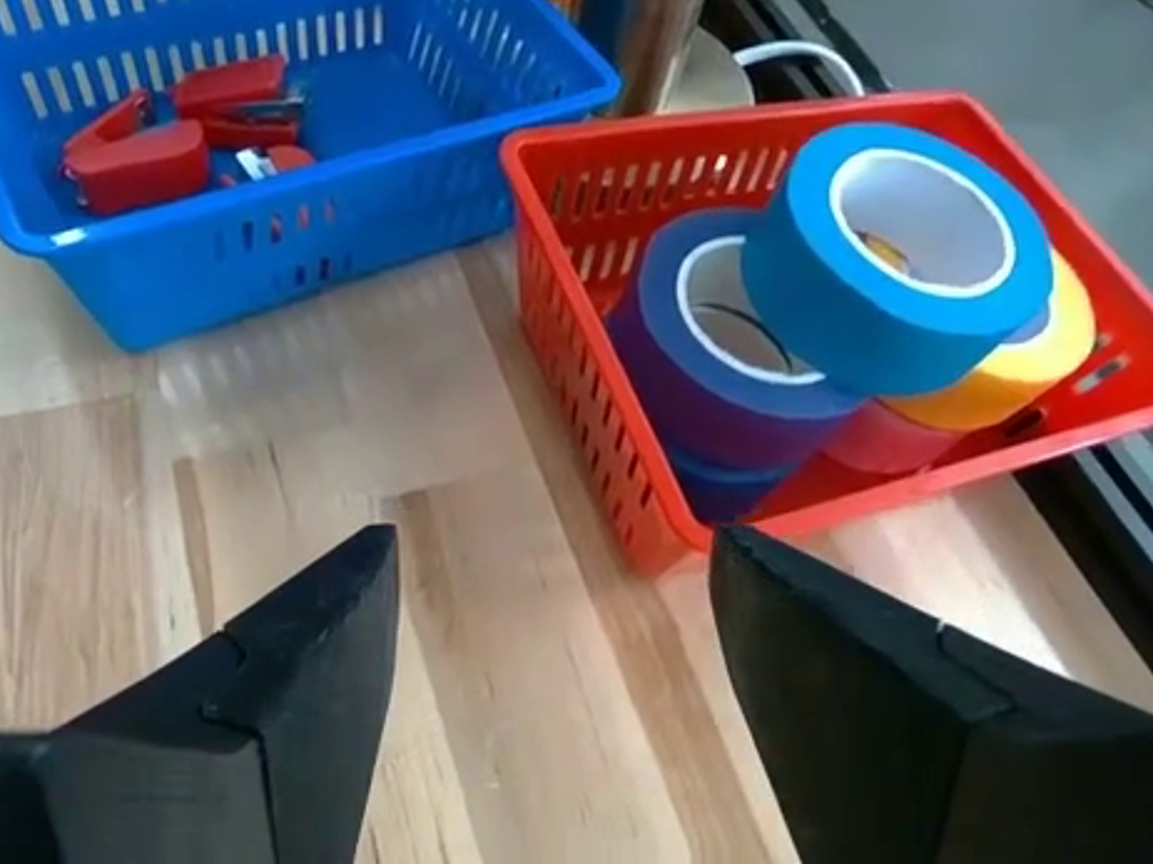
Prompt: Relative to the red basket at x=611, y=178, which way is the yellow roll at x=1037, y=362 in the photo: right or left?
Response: Right.

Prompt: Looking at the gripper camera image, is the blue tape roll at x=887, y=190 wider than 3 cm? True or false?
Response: True.

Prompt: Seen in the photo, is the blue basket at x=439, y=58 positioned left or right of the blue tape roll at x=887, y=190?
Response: Left.

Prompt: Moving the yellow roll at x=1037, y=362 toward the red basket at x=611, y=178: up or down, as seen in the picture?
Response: Up.

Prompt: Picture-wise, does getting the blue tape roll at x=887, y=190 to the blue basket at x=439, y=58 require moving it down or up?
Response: Up.

